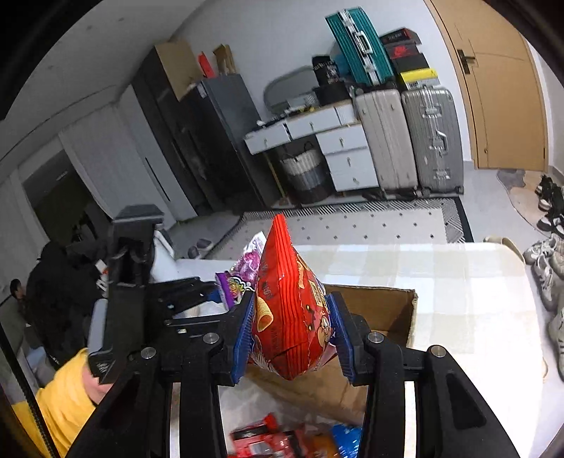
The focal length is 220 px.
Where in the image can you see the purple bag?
[243, 271]

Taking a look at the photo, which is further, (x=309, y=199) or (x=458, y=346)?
(x=309, y=199)

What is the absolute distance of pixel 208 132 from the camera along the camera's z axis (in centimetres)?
192.9

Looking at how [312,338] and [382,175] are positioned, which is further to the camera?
[382,175]

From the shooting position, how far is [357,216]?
162.1cm

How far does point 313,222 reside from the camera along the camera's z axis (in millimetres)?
1805

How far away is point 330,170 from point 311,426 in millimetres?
1758

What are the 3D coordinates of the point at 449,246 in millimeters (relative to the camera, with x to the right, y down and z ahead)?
(354, 7, 392)

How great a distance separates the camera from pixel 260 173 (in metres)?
2.156

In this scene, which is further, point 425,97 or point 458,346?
point 425,97

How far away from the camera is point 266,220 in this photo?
2115mm

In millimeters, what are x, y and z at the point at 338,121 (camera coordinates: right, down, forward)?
(346, -913, 1406)

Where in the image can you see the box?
(320, 387)

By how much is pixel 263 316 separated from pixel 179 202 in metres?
3.427

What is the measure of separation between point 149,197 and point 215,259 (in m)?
2.080

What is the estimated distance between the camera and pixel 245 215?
2430 millimetres

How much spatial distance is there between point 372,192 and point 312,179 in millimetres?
542

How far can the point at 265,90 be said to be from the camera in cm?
183.6

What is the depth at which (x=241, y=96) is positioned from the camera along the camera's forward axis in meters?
1.872

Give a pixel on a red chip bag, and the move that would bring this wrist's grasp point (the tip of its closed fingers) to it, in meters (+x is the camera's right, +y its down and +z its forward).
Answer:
[288, 303], offset (-0.003, -0.010, -0.037)
